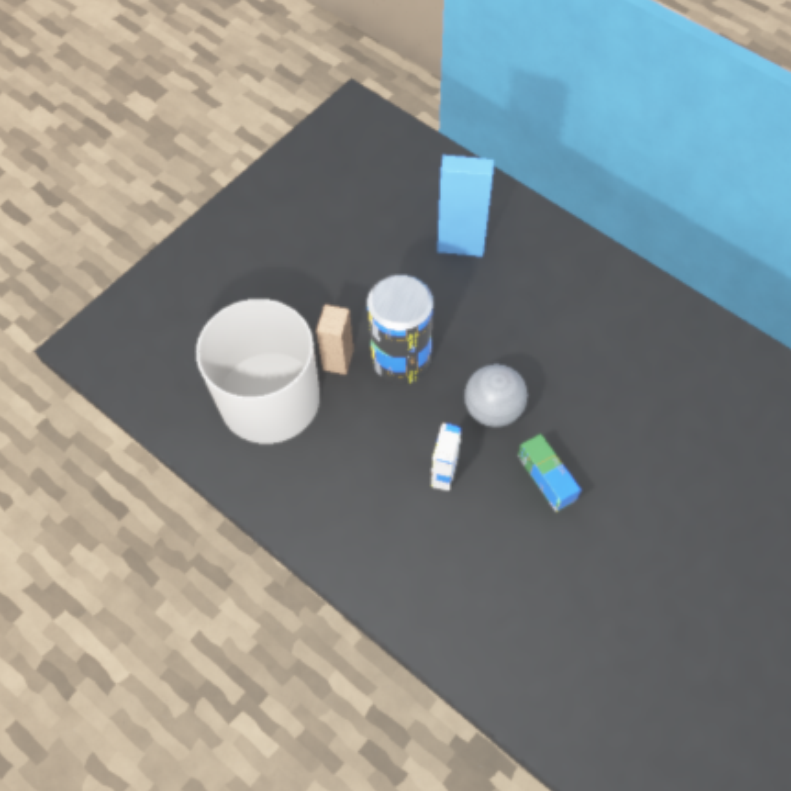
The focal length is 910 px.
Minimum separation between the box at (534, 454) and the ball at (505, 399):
28 mm
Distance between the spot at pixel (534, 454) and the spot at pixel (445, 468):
101 mm
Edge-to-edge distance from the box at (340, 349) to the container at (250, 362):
11 mm
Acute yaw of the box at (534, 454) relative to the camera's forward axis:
28 deg
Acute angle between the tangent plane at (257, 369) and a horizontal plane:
0 deg
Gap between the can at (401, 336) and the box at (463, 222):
123 mm
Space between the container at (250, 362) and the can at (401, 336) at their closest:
63 mm
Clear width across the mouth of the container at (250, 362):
113 mm
